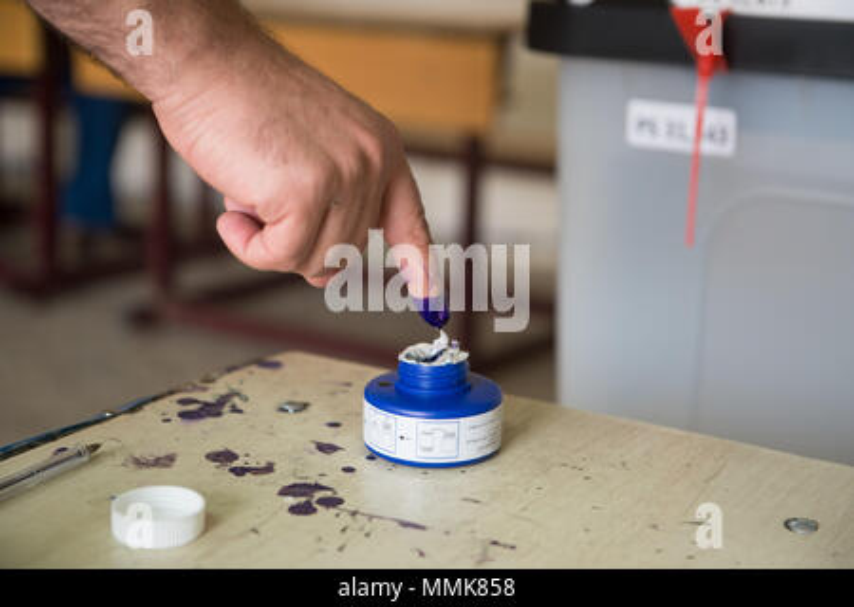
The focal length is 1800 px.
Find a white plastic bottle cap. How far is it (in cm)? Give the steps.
Pixel: (158, 516)
Opposite edges: (111, 520), (204, 513)
Span in the image = sqrt((204 - 111)^2 + (520 - 513)^2) = 93 px
Physical span ≈ 4.0 cm
Distance from the camera = focal length * physical span / span in the image = 1800 * 4.0 / 93 = 77.4 cm
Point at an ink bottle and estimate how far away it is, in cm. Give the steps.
Pixel: (433, 410)
Opposite edges: (363, 406), (500, 414)
Span in the image = sqrt((500 - 363)^2 + (414 - 406)^2) = 137 px
Physical span ≈ 6.5 cm
Distance from the camera = focal length * physical span / span in the image = 1800 * 6.5 / 137 = 85.4 cm
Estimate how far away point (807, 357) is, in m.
1.078
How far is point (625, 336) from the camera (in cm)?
115.3
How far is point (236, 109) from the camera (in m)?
0.809
